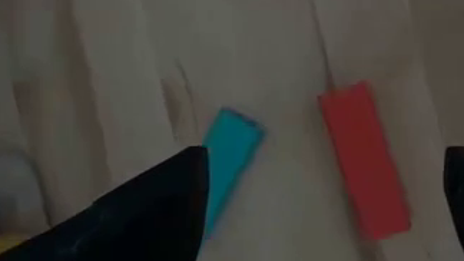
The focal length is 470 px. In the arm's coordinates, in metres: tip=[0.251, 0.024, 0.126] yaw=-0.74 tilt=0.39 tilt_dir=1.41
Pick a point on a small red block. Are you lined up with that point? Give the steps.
Small red block: at (347, 105)
Going straight down, the gripper lands at: (363, 116)
Error right in the image ≈ -0.008 m
Error up in the image ≈ 0.006 m
Image right, in the arm's axes = (cos(yaw), sin(yaw)) = (cos(-0.74), sin(-0.74)) = (0.738, -0.674)
Image up, in the arm's axes = (-sin(yaw), cos(yaw)) = (0.674, 0.738)
Move = error right × image right + error up × image up = -0.008 × (0.738, -0.674) + 0.006 × (0.674, 0.738) = (-0.002, 0.010) m
Target = tip + move = (0.251, 0.024) + (-0.002, 0.010) = (0.249, 0.034) m
Distance to move = √((-0.002)² + 0.010²) = 0.010 m
Lined up (within 0.02 m)? 0.010 < 0.02, so yes
